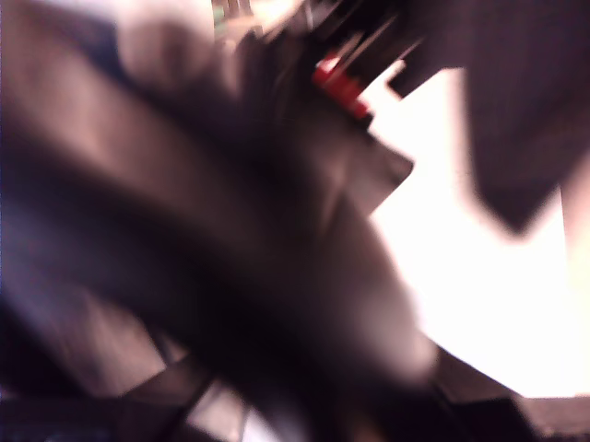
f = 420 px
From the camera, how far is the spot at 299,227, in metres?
0.092
